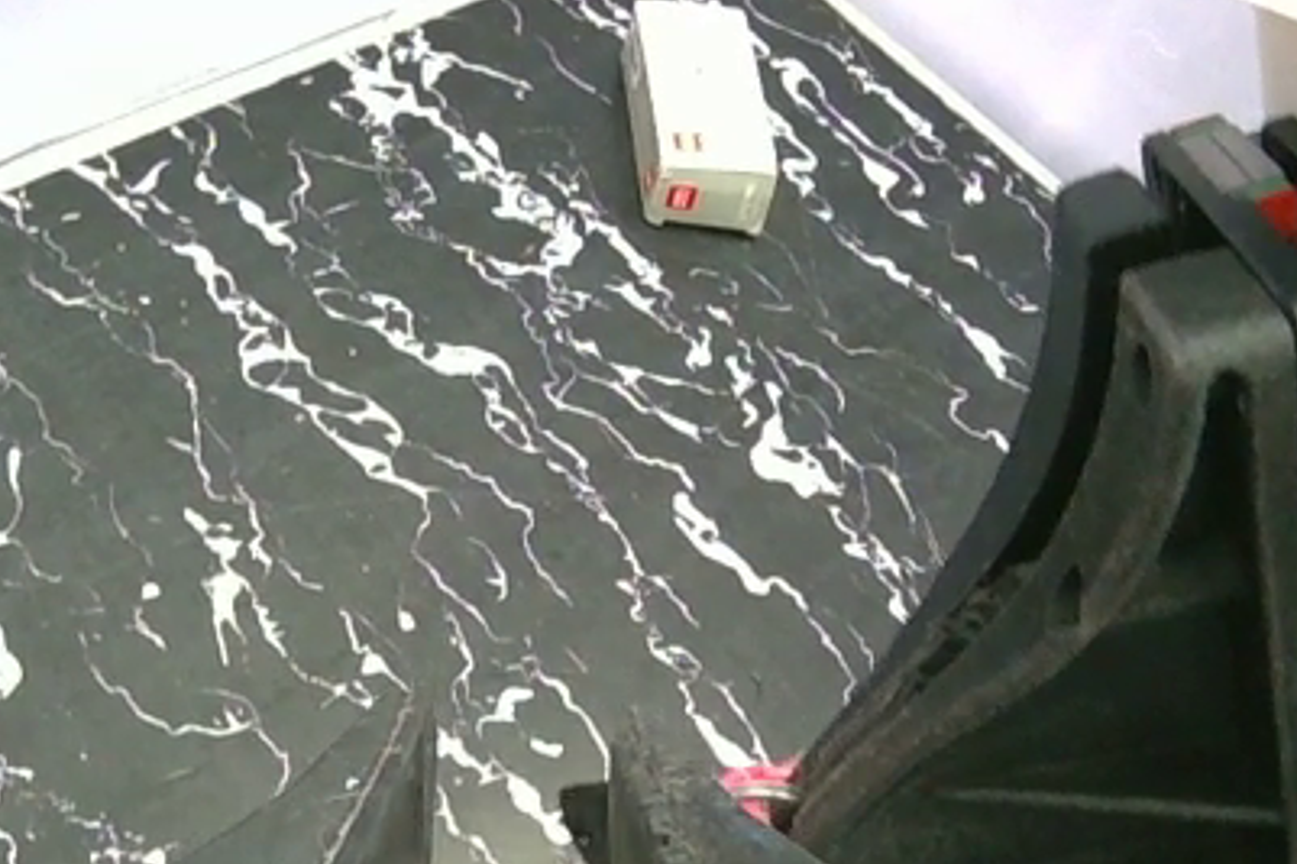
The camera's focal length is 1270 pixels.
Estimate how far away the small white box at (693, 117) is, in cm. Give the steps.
True size ≈ 6.2 cm
Edges: (631, 126), (769, 108)
Size in pixels = sqrt((769 - 631)^2 + (126 - 108)^2) = 139 px
Depth = focal length * true size / size in pixels = 1270 * 6.2 / 139 = 56.6 cm
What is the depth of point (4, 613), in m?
0.435
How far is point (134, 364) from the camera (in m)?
0.494
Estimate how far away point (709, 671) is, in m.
0.469
